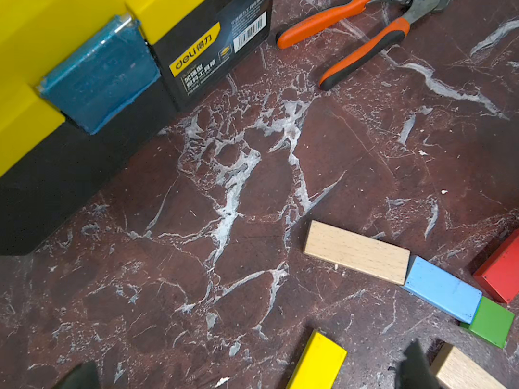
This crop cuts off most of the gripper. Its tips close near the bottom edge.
gripper nearer the light-blue block at column 432, row 284 vs the yellow toolbox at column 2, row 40: The yellow toolbox.
the red block at column 515, row 262 horizontal offset from tool tip: Right by 0.238 m.
TCP to the red block at column 515, row 262 along tool axis: 0.163 m.
